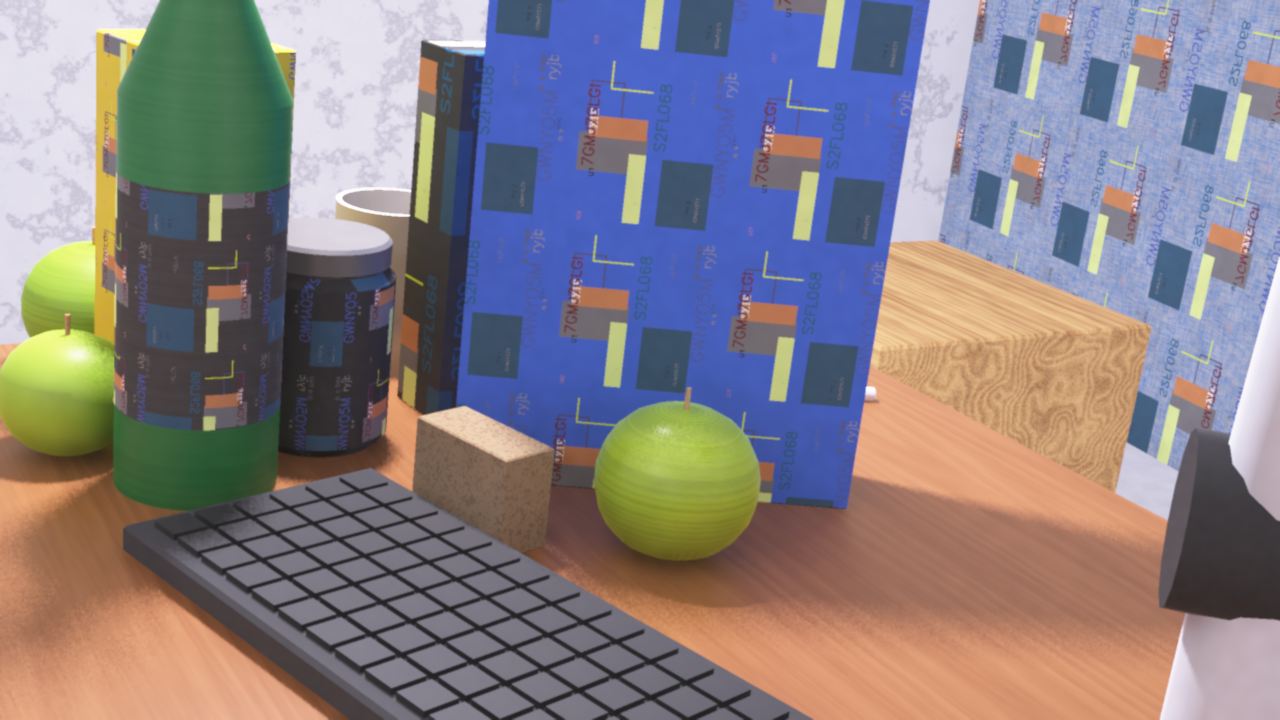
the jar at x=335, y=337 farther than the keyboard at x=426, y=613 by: 15.7 cm
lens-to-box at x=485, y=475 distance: 72.0 cm
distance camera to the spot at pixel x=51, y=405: 74.9 cm
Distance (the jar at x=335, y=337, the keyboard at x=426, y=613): 20.4 cm
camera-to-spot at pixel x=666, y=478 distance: 70.8 cm
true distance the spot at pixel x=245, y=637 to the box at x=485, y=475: 13.8 cm
